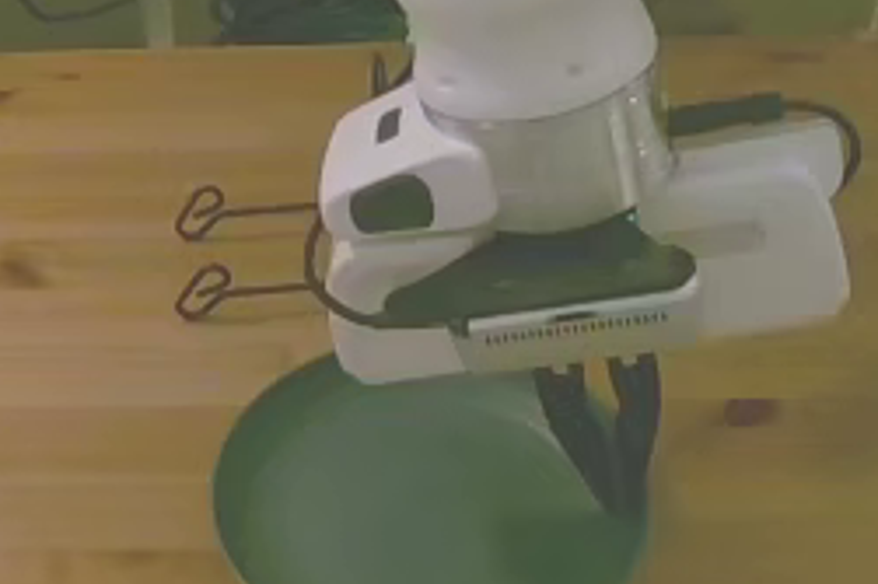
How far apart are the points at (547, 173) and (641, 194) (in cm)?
3.9
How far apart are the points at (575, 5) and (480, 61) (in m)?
0.036
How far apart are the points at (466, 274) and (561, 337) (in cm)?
4.5
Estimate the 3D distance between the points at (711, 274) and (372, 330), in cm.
13.1
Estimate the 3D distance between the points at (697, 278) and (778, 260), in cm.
2.9
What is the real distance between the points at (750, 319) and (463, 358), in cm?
11.0
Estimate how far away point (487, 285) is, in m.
0.518
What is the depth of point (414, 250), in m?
0.502
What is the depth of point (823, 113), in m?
0.482
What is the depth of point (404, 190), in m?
0.483
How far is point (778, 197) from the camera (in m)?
0.482
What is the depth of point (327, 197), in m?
0.494
